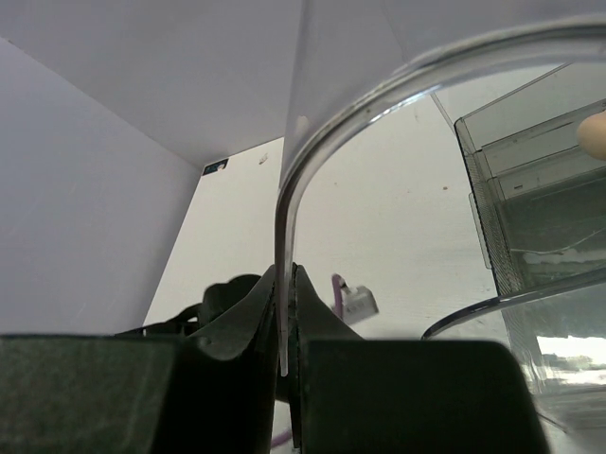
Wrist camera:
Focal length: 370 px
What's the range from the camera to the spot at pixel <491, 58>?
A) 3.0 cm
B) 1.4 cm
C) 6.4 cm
C
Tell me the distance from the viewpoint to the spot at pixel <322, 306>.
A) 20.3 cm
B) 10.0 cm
B
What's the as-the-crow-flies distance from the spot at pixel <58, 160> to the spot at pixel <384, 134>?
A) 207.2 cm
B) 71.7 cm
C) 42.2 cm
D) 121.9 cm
B
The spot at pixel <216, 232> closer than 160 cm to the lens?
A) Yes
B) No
A
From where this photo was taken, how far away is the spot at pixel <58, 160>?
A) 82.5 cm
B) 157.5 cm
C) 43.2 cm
A
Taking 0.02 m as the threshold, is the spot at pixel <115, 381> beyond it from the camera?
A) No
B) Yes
B
